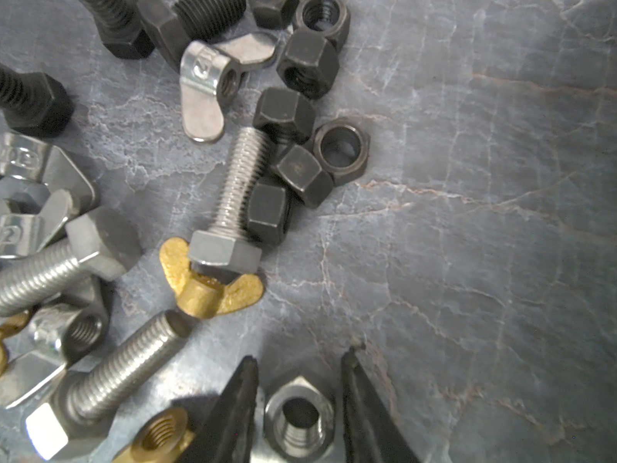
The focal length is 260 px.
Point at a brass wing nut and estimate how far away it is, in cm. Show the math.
Position in the image: (206, 299)
Endpoints: (161, 264), (247, 307)
Size in pixels = sqrt((247 - 161)^2 + (307 - 264)^2) = 96 px
True size: about 3.5 cm
Depth = focal length * true size / size in pixels = 260 * 3.5 / 96 = 9.5 cm
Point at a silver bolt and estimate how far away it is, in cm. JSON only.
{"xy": [100, 248], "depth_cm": 8.9}
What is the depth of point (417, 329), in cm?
9.7
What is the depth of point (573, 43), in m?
0.10
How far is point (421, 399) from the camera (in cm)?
9.5
